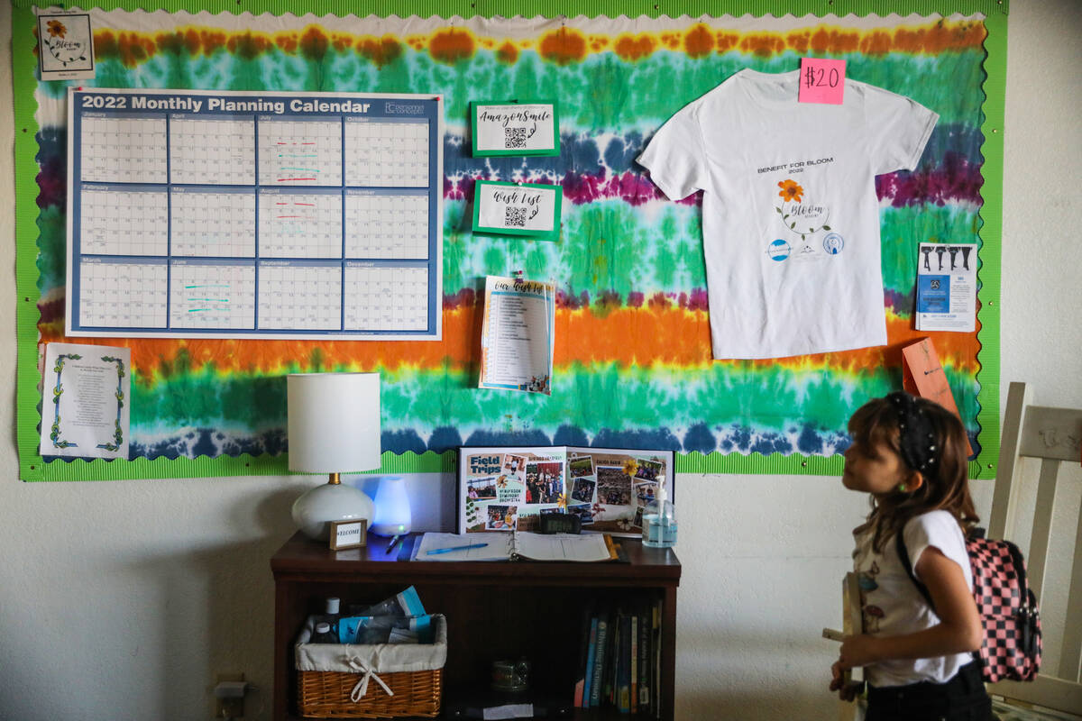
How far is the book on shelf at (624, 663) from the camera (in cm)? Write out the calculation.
Opposite edges: (624, 615), (622, 713)
Real size: about 23.5 cm
Size in pixels = sqrt((624 - 622)^2 + (713 - 615)^2) = 98 px
Focal length: about 800 px
Depth = focal length * real size / size in pixels = 800 * 23.5 / 98 = 191.8 cm
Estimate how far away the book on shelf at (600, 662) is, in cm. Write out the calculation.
Opposite edges: (604, 618), (595, 706)
Real size: about 21.3 cm
Size in pixels = sqrt((604 - 595)^2 + (706 - 618)^2) = 88 px
Depth = focal length * real size / size in pixels = 800 * 21.3 / 88 = 193.6 cm
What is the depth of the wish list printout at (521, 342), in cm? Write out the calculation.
Opposite edges: (520, 278), (514, 390)
Real size: about 29.3 cm
Size in pixels = sqrt((520 - 514)^2 + (390 - 278)^2) = 112 px
Depth = focal length * real size / size in pixels = 800 * 29.3 / 112 = 209.3 cm
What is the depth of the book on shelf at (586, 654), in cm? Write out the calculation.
Opposite edges: (595, 614), (580, 707)
Real size: about 22.8 cm
Size in pixels = sqrt((595 - 580)^2 + (707 - 614)^2) = 94 px
Depth = focal length * real size / size in pixels = 800 * 22.8 / 94 = 194.0 cm
